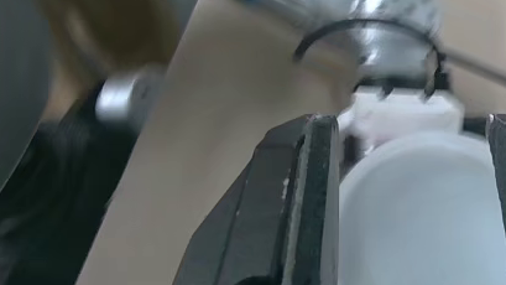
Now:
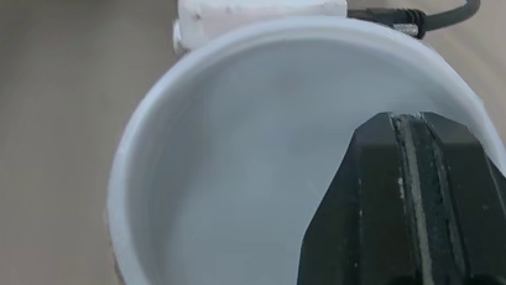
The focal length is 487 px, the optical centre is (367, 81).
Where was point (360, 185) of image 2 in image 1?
on the gripper
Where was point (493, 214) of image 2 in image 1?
on the gripper
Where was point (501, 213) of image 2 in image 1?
on the gripper
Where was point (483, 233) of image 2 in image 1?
on the gripper
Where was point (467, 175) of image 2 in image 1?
on the gripper
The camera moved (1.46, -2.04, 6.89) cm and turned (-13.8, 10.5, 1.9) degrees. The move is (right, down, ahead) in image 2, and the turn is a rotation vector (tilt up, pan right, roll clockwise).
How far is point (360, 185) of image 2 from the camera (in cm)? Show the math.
Same point in image 1: it moves with the camera, so can't triangulate
Depth ~ 6.6 cm
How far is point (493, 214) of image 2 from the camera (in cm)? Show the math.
Same point in image 1: it moves with the camera, so can't triangulate
Depth ~ 6.3 cm
